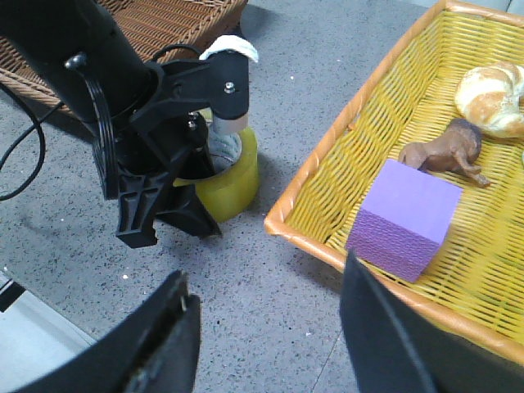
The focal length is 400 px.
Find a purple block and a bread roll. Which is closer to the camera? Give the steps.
Purple block: at (401, 225), depth ~ 28.5 cm
Bread roll: at (490, 90), depth ~ 40.5 cm
Compare the depths: 28.5 < 40.5
Closer: purple block
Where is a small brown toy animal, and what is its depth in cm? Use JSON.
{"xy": [453, 151], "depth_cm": 38.1}
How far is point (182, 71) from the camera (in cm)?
26.3
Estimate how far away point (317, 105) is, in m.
0.486
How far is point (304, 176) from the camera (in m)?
0.320
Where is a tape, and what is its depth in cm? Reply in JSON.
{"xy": [226, 192], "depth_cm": 35.3}
